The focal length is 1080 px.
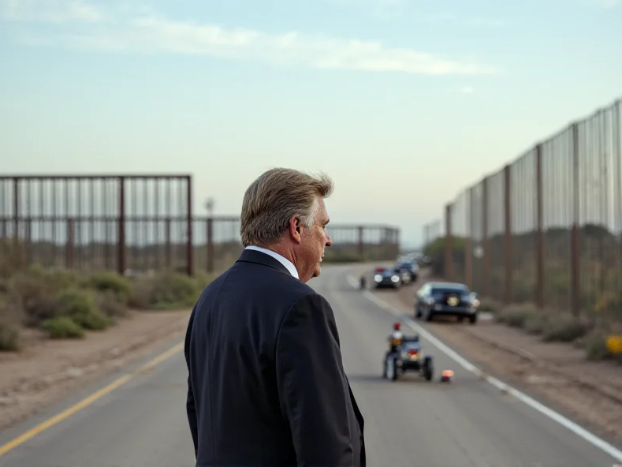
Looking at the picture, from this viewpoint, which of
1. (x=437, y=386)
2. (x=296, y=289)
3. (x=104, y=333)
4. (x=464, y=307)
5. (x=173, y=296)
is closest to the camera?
(x=296, y=289)

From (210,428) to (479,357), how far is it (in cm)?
2217

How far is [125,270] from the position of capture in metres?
52.7

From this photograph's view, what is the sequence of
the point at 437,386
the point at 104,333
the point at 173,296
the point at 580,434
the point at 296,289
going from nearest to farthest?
the point at 296,289 < the point at 580,434 < the point at 437,386 < the point at 104,333 < the point at 173,296

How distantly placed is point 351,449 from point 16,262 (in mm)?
45282

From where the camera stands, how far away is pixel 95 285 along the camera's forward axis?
44.2 metres

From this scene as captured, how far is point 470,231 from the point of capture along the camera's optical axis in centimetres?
7232

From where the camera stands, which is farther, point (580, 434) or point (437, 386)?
point (437, 386)

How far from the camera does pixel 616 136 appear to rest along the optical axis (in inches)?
1131

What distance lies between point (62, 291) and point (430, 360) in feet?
64.2

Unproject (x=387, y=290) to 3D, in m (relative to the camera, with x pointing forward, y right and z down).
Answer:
(72.44, 5.15, 3.85)

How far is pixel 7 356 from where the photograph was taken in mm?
23716

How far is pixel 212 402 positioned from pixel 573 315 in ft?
103

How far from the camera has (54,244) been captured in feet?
209

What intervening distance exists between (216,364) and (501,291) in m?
51.7

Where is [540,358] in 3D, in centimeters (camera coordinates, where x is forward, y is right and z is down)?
(2519, 537, 292)

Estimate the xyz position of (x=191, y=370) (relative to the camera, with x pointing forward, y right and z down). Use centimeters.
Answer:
(375, -42, 48)

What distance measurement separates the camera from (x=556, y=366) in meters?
23.0

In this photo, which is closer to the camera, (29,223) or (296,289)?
(296,289)

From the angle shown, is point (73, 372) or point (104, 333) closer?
point (73, 372)

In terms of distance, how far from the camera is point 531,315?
125 feet

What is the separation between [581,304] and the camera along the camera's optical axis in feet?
111

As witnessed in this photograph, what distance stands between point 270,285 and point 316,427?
48 centimetres
